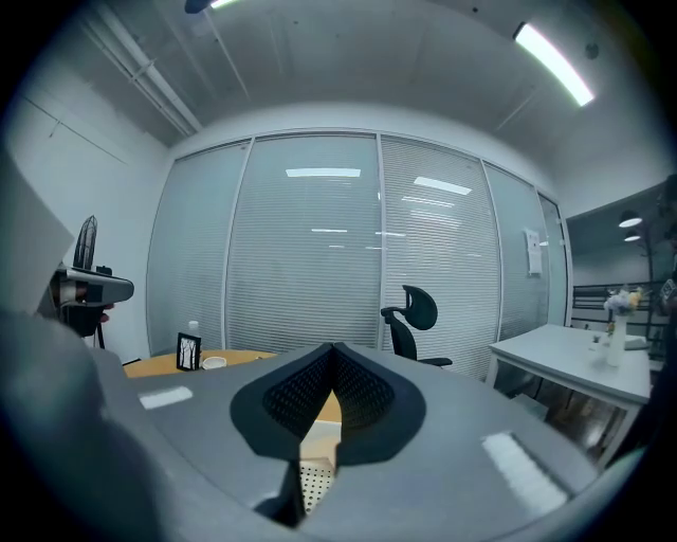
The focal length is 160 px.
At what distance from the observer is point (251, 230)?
3.336 ft

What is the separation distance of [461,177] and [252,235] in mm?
1717

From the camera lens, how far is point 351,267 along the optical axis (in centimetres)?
98.7

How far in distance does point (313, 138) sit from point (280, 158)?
0.32 m

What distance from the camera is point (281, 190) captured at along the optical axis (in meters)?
1.04

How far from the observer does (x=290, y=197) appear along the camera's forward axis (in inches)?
40.62

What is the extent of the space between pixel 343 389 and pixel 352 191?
1.11 meters

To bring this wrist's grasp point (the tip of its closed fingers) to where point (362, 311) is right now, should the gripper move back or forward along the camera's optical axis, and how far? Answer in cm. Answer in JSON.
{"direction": "forward", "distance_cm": 85.9}

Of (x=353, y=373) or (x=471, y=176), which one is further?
(x=471, y=176)

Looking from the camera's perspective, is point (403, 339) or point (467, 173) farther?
point (467, 173)

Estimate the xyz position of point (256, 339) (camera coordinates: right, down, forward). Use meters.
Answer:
(-0.540, 0.487, 0.953)

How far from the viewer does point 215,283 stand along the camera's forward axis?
0.98 m

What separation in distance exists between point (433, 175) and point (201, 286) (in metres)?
1.96

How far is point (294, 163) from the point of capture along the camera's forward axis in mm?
1056

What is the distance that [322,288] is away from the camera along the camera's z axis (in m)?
0.98

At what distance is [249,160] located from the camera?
3.496 ft

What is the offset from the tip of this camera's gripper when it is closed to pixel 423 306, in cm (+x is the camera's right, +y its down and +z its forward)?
(35.4, 10.6, 47.8)

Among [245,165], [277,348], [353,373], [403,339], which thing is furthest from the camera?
[245,165]

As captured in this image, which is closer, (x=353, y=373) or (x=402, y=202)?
(x=353, y=373)

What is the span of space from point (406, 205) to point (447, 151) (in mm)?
786

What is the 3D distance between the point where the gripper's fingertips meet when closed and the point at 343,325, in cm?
90.9

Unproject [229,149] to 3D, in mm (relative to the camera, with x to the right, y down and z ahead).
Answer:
(-973, -1054, 1084)

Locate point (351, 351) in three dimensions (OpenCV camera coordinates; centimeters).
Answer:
(0.9, 5.3, 9.1)

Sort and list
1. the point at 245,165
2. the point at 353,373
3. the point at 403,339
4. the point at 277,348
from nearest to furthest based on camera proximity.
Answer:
the point at 353,373 → the point at 403,339 → the point at 277,348 → the point at 245,165

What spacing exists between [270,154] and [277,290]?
1.07m

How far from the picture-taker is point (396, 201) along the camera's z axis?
3.329 feet

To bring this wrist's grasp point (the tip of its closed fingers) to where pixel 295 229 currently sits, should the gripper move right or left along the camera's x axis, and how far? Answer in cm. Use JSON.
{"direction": "left", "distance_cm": 26.3}
